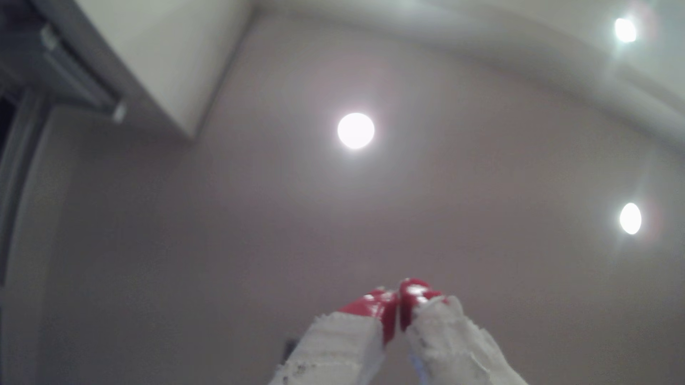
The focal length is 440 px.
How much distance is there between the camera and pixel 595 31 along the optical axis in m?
0.77

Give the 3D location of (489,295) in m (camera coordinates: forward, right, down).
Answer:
(0.912, 0.284, 0.207)

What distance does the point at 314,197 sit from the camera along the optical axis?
3.103ft

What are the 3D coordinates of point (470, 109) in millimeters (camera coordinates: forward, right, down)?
(989, 259, -216)

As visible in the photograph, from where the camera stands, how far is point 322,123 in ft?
3.20

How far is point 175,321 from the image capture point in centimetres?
89.0

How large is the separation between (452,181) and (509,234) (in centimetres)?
17.5

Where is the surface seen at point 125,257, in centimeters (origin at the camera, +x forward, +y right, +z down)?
(91.4, -56.5, 13.5)

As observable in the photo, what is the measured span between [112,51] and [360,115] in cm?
59.7

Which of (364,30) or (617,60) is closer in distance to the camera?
(617,60)

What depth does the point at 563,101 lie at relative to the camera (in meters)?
1.00

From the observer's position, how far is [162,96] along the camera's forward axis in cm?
70.0

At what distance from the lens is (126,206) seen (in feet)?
3.07

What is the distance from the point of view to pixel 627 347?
0.89 m

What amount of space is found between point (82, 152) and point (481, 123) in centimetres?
103.8

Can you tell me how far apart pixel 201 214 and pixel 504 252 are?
2.235 ft

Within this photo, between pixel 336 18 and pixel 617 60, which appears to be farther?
pixel 336 18

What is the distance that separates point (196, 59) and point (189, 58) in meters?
0.03

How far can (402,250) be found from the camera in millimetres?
928

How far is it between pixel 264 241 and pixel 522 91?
28.10 inches
